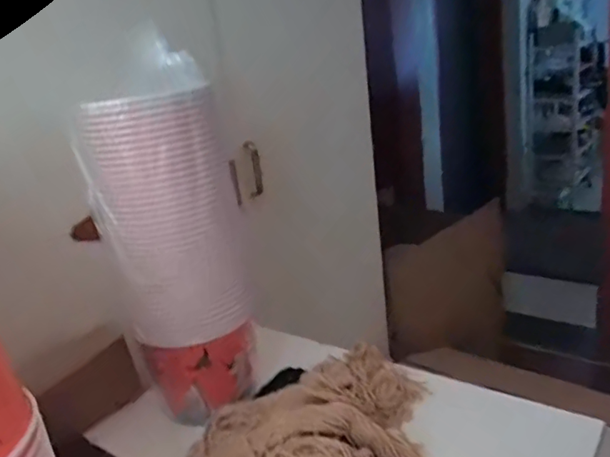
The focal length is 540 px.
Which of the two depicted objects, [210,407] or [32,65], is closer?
[210,407]

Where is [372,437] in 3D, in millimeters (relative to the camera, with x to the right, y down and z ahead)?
(73, 225, 578)

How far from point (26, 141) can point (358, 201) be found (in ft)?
2.300

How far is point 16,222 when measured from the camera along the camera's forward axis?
78.4 cm

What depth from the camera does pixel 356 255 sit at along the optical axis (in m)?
1.352

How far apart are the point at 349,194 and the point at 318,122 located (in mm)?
199

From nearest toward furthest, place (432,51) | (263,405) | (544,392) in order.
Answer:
(263,405) → (544,392) → (432,51)

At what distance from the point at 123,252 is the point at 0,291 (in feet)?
0.974

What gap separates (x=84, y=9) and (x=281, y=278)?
0.778 m

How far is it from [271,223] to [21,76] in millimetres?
679

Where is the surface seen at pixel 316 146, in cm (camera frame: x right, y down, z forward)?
(2.7, -18.6, 120.9)

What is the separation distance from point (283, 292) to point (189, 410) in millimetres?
764

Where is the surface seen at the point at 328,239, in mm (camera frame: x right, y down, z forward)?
(58, 28, 1347)

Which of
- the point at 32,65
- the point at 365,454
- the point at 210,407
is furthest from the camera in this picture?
the point at 32,65

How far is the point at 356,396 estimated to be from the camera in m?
0.657

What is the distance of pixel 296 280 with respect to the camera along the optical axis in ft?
4.703

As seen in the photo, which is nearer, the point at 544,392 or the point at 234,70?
the point at 234,70

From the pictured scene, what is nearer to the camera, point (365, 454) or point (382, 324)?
point (365, 454)

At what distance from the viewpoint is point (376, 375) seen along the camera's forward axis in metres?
0.701

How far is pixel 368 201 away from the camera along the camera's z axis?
1253 mm

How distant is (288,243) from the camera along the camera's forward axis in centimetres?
137.8

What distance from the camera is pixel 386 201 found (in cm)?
227.1

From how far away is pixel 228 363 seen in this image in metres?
0.684
